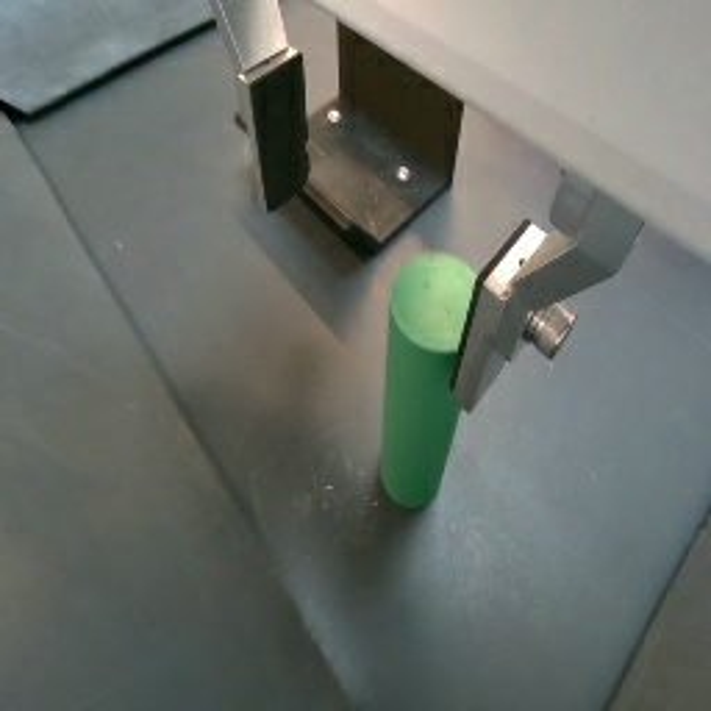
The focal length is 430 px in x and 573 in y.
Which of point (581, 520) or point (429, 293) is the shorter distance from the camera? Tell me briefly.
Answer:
Going with point (429, 293).
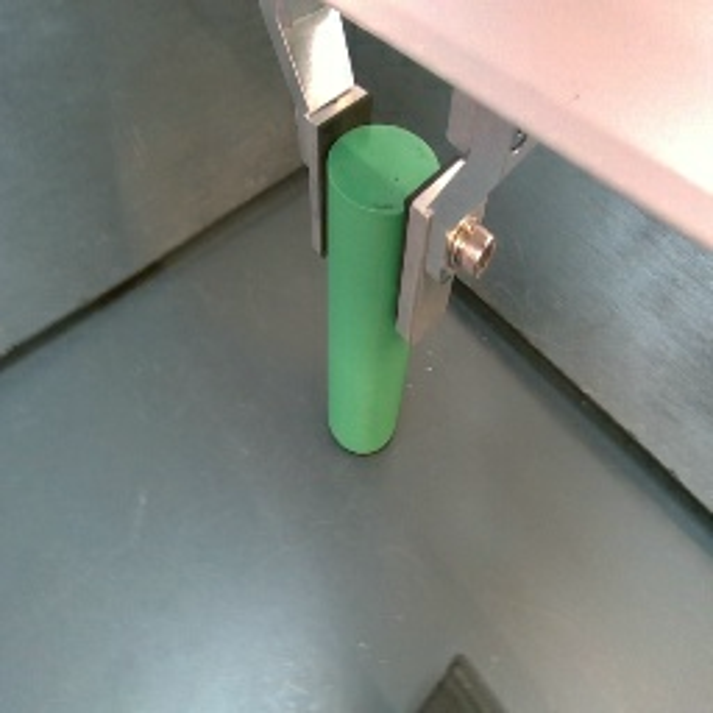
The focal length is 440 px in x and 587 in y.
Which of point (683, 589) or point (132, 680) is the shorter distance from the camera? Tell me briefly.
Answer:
Going with point (132, 680).
